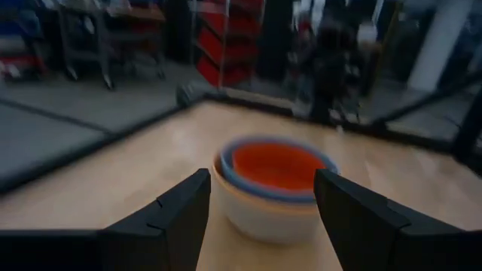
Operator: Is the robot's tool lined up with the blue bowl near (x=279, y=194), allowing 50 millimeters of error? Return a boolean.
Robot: False
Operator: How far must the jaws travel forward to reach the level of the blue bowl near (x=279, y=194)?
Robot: Approx. 121 millimeters.
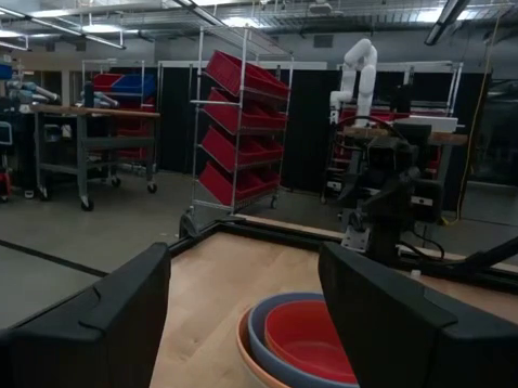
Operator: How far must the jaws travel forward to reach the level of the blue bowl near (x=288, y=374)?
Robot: Approx. 109 millimeters.
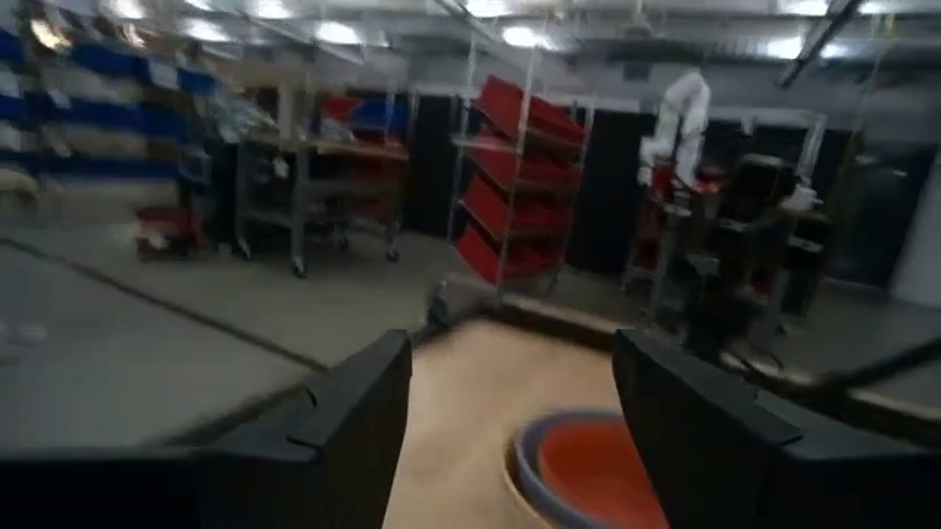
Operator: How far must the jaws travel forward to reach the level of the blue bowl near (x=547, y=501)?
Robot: Approx. 117 millimeters.
